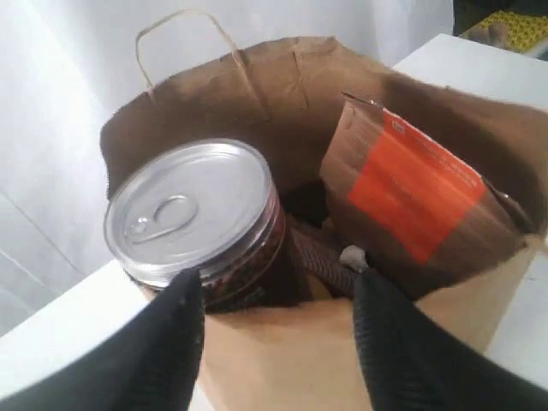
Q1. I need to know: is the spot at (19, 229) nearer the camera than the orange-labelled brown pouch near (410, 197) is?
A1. no

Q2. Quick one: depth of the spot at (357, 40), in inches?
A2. 28.4 in

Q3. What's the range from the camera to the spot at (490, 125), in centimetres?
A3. 22.4 cm

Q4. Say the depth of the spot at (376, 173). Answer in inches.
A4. 10.6 in

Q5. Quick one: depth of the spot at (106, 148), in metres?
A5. 0.251 m

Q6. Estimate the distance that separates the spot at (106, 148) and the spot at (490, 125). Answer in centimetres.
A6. 21.5 cm

